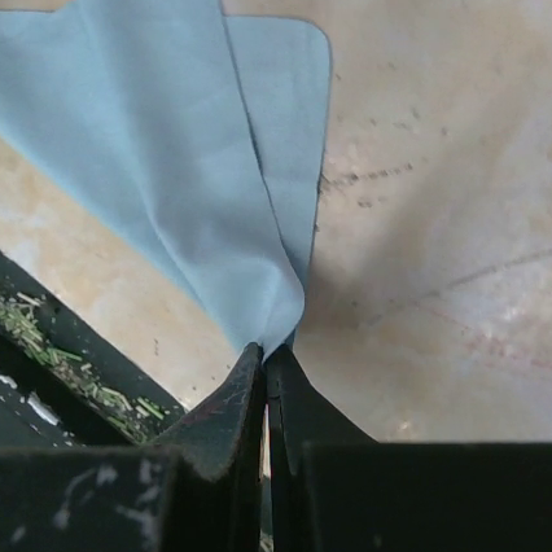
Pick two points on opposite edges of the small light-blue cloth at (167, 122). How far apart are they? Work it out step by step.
Physical size ~ 7.9 cm
Endpoints: (89, 210), (261, 17)
Size in the image = sqrt((261 - 89)**2 + (210 - 17)**2) = 259 px
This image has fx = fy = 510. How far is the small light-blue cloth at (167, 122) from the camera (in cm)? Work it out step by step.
Depth = focal length * physical size / size in the image = 510 * 7.9 / 259 = 15.6 cm
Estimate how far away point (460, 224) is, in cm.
13.8
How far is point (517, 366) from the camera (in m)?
0.142
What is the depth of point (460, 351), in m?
0.146
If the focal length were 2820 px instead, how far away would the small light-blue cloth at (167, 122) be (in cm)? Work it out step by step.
Depth = focal length * physical size / size in the image = 2820 * 7.9 / 259 = 86.0 cm
